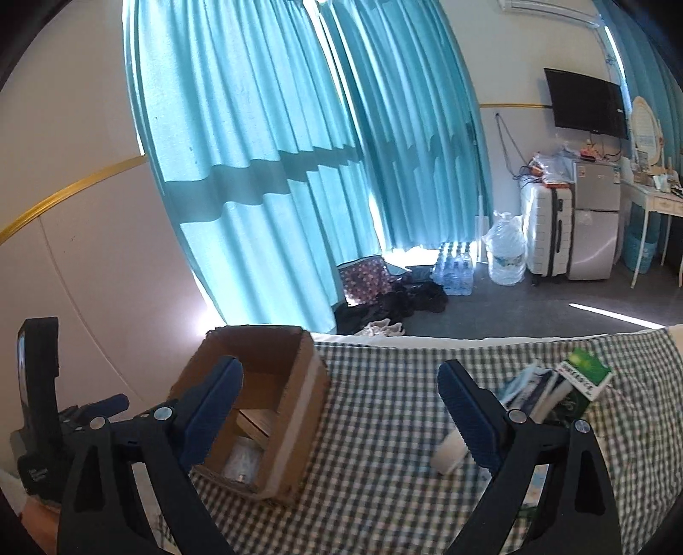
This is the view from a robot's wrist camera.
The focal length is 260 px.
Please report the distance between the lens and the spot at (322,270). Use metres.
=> About 1.38 metres.
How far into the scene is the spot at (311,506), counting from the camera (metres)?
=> About 0.29 metres.
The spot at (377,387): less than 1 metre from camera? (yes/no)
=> Yes.
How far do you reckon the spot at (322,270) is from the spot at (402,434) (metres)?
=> About 1.08 metres.
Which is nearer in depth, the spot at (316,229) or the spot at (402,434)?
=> The spot at (402,434).
